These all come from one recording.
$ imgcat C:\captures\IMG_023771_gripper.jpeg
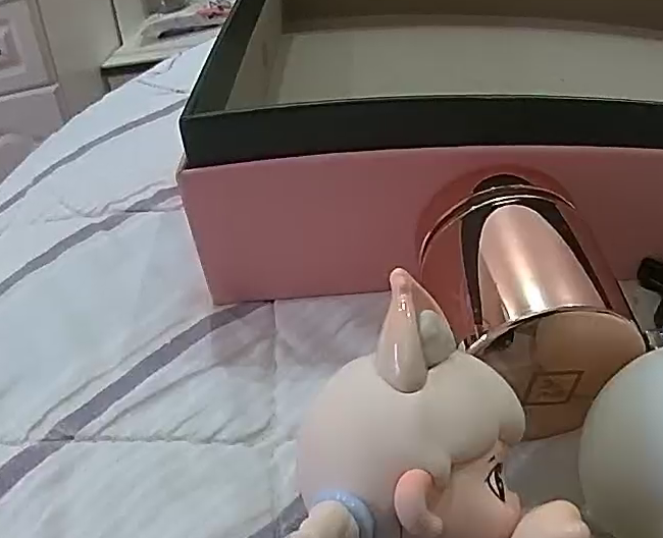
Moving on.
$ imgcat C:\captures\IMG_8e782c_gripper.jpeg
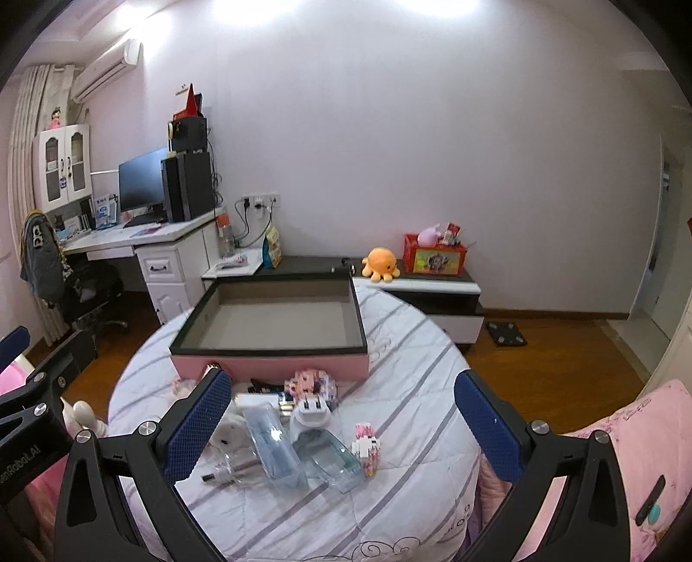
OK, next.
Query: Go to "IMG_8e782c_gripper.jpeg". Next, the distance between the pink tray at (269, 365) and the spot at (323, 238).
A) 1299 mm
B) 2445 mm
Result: A
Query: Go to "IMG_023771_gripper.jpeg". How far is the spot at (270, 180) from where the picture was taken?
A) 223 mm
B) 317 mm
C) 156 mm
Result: C
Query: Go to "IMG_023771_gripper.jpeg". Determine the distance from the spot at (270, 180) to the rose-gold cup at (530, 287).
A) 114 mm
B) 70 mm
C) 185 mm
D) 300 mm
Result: B
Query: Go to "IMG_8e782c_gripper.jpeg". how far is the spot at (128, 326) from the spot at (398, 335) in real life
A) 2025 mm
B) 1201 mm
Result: A
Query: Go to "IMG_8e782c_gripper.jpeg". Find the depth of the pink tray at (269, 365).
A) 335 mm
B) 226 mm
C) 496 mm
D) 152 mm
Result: A
